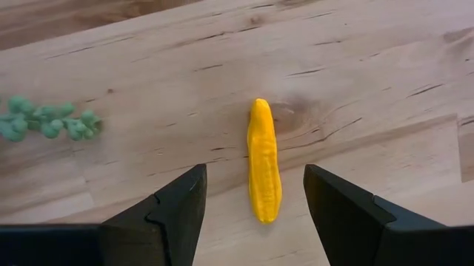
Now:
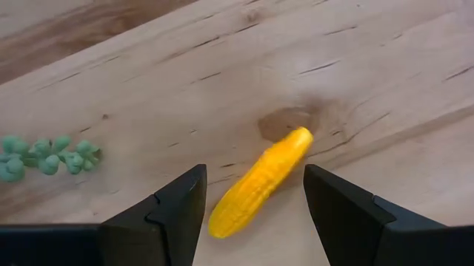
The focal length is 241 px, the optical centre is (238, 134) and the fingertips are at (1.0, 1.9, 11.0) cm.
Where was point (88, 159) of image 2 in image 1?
[90, 128]
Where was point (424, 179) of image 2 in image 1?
[384, 179]
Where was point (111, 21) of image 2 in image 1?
[128, 5]
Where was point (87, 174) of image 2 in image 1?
[86, 142]
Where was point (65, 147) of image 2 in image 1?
[69, 114]
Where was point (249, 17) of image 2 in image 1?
[252, 20]
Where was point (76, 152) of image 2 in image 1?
[80, 120]
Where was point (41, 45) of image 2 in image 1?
[58, 16]
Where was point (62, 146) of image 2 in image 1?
[66, 113]
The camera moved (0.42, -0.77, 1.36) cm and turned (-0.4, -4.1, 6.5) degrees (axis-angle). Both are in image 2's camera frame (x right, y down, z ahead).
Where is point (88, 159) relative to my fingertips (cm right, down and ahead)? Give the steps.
In image 1: (90, 128)
Lens distortion: small
With the camera's turn undone = (90, 128) rotated by (0.4, 4.1, -6.5) degrees = (113, 142)
Disparity in x = 113 - 88 = 25 px
Pixels from centre = 113 - 238 = -125 px
Depth = (focal length * move right - pixels from centre * move ahead) / disparity = (241 * 0.42 - (-125) * 1.36) / 25 = (101.22 - (-170)) / 25 = 271.22 / 25 = 10.8 cm
Right of the camera = (x - centre x) * depth / focal length = (88 - 238) * 10.8 / 241 = -6.7 cm
Down from the camera = (y - centre y) * depth / focal length = (159 - 134) * 10.8 / 241 = 1.1 cm
From the fingertips = (right, down, depth) - fingertips = (-6.7, 1.1, 10.8) - (1.0, 1.9, 11.0) = (-7.7, -0.8, -0.2) cm
Is that point where the fingertips would close? no
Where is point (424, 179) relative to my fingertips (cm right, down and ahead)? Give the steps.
In image 1: (384, 179)
Lens distortion: small, but there's too little parallax to triangulate reliably
Depth: about 12.0 cm
Right of the camera: about 9.4 cm
Down from the camera: about 2.3 cm
From the fingertips = (right, down, depth) - fingertips = (9.4, 2.3, 12.0) - (1.0, 1.9, 11.0) = (8.4, 0.4, 1.0) cm
Is that point where the fingertips would close? no
